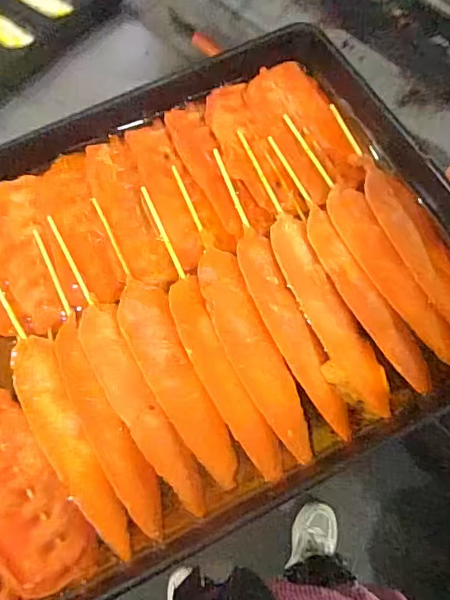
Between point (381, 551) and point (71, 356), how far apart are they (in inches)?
45.23

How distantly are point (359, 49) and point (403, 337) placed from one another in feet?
1.231

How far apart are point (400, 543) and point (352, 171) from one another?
3.534 ft

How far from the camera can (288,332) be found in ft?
1.449

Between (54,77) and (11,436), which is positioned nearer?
(11,436)

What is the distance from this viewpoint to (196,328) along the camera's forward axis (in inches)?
17.24

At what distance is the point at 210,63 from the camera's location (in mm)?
532

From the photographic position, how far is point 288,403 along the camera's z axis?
16.72 inches

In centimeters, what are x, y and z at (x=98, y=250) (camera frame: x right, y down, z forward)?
(-12.2, -4.7, 47.7)

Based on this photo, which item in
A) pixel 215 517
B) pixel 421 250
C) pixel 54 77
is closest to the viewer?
pixel 215 517

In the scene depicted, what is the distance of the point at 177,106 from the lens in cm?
53.8

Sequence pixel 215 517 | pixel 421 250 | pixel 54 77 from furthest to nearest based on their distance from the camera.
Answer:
pixel 54 77
pixel 421 250
pixel 215 517

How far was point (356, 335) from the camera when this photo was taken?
1.467ft

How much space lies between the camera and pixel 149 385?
0.423 m

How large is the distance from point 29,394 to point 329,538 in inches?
42.12

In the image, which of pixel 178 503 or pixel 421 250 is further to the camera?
pixel 421 250

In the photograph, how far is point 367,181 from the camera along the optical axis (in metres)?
0.495

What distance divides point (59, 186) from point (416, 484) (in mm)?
1143

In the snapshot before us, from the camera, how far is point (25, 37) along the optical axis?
86.7 centimetres

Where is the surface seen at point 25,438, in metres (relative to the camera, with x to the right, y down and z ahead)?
(-0.166, 0.114, 0.411)

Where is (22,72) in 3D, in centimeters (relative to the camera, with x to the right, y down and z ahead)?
(-34.8, -38.9, 84.3)

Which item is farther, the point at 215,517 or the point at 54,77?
the point at 54,77

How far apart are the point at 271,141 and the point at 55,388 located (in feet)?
1.043
